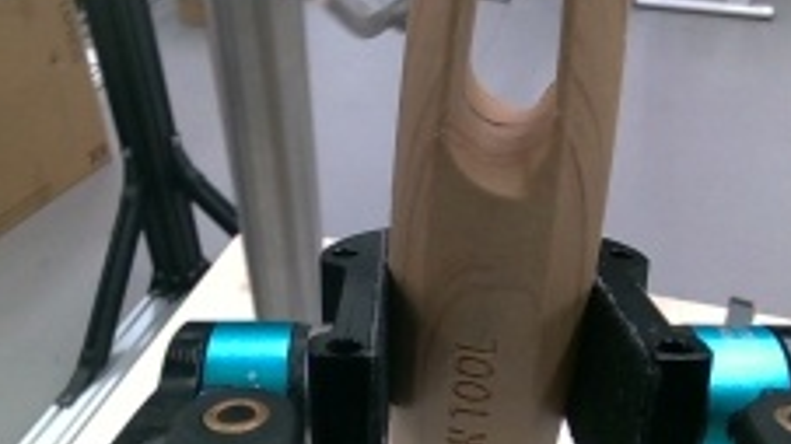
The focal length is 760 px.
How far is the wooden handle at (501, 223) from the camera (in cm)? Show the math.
Physical size: about 2.4 cm
Opposite edges: (394, 212), (600, 235)
Size in pixels = sqrt((600 - 394)^2 + (235 - 212)^2) = 207 px
Depth = focal length * physical size / size in pixels = 760 * 2.4 / 207 = 8.8 cm
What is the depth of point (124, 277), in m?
1.431
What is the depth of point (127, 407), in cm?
56.1
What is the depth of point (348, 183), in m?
1.912
